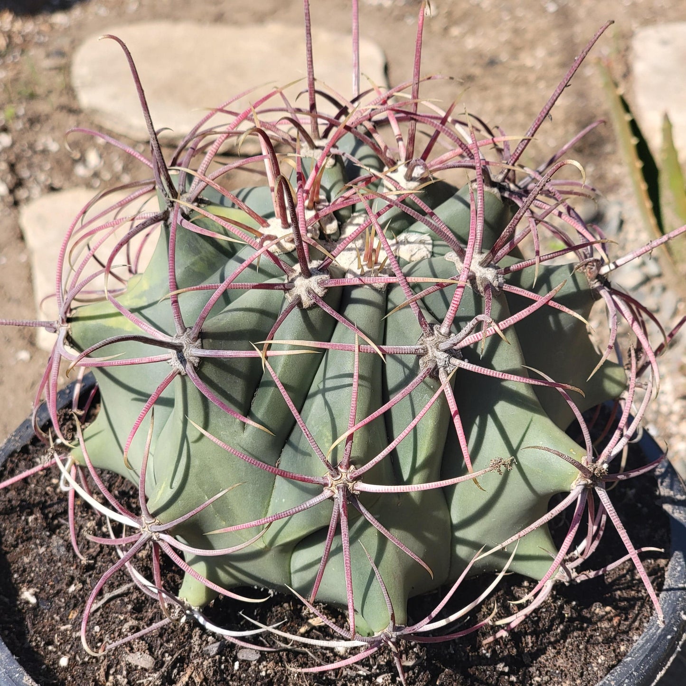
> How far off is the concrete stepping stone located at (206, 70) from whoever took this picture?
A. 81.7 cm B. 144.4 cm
A
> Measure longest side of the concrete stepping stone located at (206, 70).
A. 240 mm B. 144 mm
A
